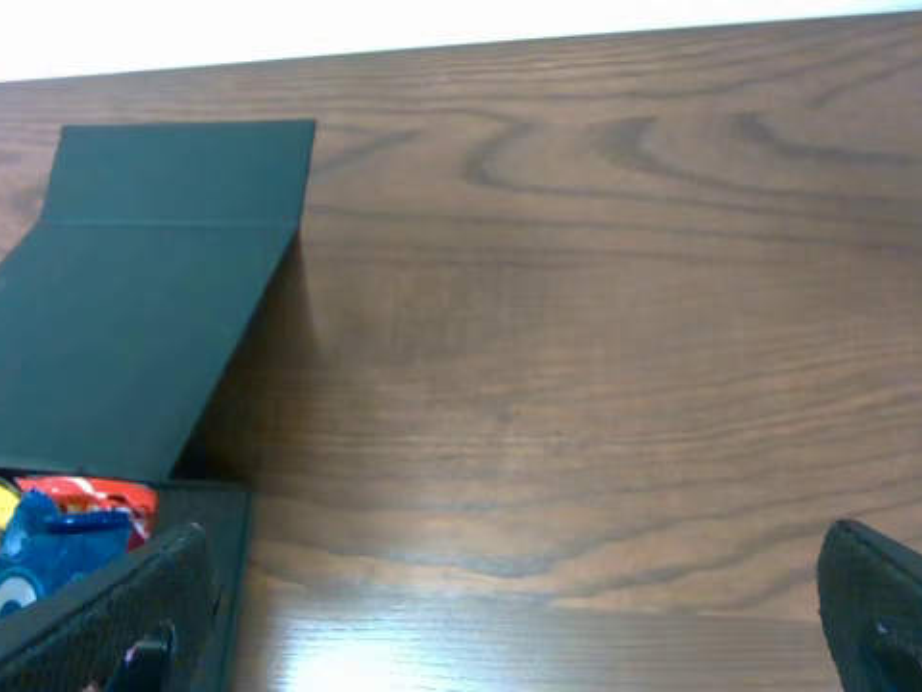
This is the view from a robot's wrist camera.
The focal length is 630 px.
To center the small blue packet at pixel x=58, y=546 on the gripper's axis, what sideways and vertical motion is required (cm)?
It's 20 cm left and 12 cm down.
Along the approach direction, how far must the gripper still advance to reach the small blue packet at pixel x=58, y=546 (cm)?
14 cm ahead.
